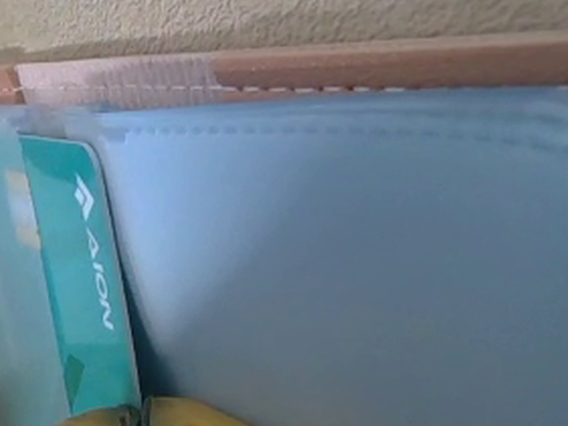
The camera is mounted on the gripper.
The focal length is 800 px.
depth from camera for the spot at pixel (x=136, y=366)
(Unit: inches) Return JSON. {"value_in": 3.9}
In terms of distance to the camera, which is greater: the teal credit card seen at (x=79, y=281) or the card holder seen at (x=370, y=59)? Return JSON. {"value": "teal credit card"}
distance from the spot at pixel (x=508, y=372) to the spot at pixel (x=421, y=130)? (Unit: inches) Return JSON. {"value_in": 0.8}
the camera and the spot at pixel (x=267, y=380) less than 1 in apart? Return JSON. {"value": false}
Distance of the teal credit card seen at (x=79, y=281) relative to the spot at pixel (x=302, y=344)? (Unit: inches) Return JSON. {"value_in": 1.4}
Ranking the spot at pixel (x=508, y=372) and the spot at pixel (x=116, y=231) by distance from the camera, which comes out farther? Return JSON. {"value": "spot at pixel (x=116, y=231)"}
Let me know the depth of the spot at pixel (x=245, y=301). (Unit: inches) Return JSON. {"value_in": 3.2}
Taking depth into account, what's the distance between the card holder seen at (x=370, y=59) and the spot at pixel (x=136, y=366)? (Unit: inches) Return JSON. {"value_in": 2.1}
